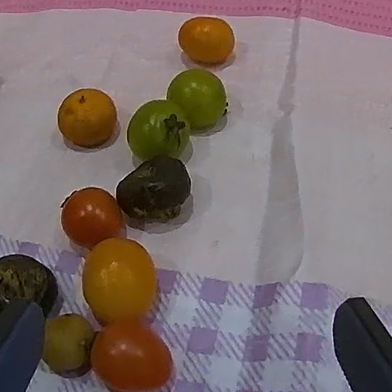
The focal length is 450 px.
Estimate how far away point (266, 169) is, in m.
0.25
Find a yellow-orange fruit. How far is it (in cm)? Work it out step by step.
Location: (117, 279)
Edge pixels: (81, 285), (156, 273)
Apparent size = √((156 − 81)² + (285 − 273)²) = 76 px
True size ≈ 3.3 cm
Distance from the camera = focal length × true size / apparent size = 450 × 3.3 / 76 = 19.5 cm
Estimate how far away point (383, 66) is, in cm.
31.1
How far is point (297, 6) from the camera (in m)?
0.37
